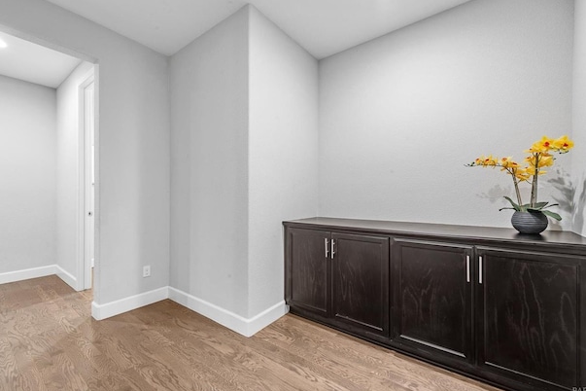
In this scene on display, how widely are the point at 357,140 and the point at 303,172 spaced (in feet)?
2.03

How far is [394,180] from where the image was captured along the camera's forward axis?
2479mm

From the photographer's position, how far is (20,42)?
2.71 m

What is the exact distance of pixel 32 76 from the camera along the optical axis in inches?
136

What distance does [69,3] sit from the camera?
7.05 feet

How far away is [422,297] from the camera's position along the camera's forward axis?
69.4 inches

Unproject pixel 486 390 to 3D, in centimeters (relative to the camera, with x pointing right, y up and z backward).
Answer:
(109, -110, -152)

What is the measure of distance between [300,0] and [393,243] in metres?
1.96

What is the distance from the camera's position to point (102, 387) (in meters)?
1.55

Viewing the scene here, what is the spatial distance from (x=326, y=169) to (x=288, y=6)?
149 cm

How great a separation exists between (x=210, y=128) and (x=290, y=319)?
1.85 metres

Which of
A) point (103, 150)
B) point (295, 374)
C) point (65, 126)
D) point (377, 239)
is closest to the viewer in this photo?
point (295, 374)

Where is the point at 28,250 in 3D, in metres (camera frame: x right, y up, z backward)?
(-3.44, -0.72, -3.58)

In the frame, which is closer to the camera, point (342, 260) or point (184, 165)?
point (342, 260)

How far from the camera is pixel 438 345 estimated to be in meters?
1.70

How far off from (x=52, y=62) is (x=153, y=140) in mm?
1610

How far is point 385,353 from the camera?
6.17ft

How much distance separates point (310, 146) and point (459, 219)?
4.98 ft

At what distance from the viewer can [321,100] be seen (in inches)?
118

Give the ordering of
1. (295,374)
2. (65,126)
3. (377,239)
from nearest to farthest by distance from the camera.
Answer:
(295,374) < (377,239) < (65,126)

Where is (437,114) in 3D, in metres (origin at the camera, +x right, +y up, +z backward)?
(1.20, 0.67, -2.25)

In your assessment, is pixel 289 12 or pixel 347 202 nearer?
pixel 289 12
